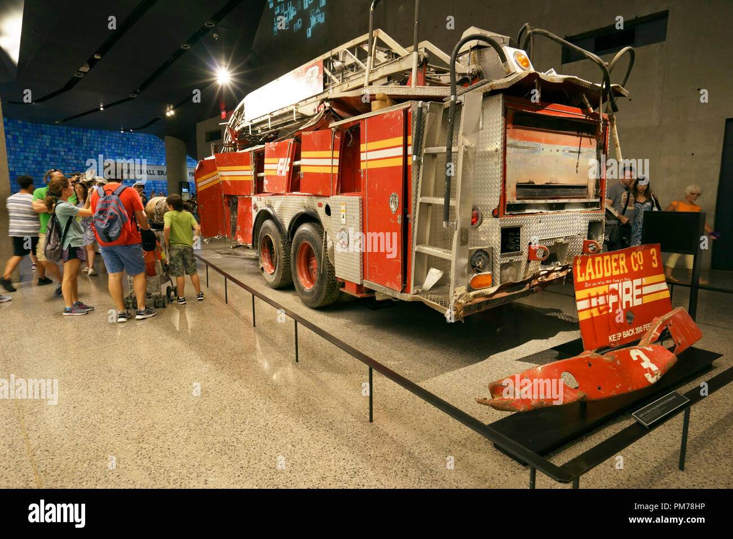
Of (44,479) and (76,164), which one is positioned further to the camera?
(76,164)

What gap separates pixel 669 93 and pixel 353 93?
6875mm

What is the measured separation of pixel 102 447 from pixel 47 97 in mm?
22475

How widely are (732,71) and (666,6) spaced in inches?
65.6

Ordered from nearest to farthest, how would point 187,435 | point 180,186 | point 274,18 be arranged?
point 187,435 < point 274,18 < point 180,186

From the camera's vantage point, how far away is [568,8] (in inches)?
328

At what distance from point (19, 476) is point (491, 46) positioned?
465 cm

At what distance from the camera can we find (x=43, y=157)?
2375cm

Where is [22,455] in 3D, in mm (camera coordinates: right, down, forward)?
(-2195, 1188, 2637)

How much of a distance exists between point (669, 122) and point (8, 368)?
10550mm

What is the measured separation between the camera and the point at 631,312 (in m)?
3.51

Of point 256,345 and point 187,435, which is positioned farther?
point 256,345

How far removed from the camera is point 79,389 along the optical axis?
3.51 metres

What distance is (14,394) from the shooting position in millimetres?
3436

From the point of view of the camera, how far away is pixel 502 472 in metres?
2.46

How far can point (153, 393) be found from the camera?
135 inches

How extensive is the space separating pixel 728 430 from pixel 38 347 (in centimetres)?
623

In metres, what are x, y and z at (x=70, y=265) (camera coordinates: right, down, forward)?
(-3.85, -0.05, 5.38)

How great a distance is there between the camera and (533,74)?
3340 millimetres

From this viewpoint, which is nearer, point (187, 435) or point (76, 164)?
point (187, 435)

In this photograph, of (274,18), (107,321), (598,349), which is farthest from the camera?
(274,18)

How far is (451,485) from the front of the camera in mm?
2330

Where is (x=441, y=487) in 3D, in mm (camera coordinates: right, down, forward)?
(416, 1217, 2303)
